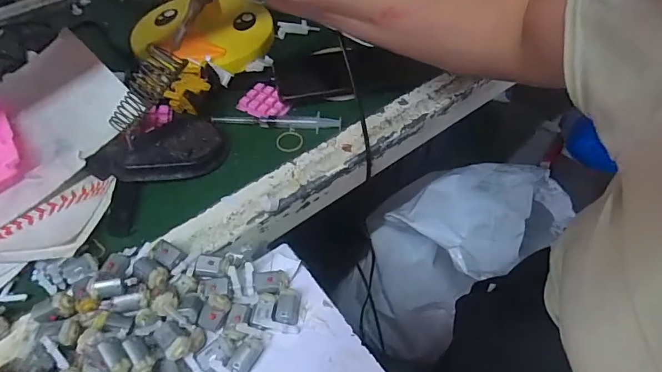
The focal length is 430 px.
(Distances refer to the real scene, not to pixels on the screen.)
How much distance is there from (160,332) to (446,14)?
353mm

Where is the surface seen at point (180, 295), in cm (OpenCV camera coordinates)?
(-12.7, 9.2, 36.1)

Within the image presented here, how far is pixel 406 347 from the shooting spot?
0.89 meters

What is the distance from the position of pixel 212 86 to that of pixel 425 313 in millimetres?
617

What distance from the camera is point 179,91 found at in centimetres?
50.5

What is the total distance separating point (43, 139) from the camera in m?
0.47

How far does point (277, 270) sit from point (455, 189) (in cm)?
44.2

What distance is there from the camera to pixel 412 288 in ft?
2.69

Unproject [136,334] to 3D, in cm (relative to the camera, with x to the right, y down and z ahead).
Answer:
(-14.7, 11.2, 32.4)

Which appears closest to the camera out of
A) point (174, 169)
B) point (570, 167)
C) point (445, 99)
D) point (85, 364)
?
point (85, 364)

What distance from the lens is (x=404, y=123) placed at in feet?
1.57

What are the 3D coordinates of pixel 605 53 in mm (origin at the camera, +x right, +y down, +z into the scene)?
(164, -79, 257)

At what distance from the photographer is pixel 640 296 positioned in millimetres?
212

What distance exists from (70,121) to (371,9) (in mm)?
348

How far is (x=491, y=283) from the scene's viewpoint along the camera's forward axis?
1.547 feet

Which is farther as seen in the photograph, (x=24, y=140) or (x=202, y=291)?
(x=24, y=140)

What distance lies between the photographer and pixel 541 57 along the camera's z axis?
1.271 feet

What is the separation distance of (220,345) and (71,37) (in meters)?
0.44

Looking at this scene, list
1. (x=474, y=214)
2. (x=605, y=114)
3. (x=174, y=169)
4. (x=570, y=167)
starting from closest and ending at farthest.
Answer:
(x=605, y=114) → (x=174, y=169) → (x=474, y=214) → (x=570, y=167)

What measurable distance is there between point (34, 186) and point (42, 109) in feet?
0.34

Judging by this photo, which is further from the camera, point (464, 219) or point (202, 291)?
point (464, 219)

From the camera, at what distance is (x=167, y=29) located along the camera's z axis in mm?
595
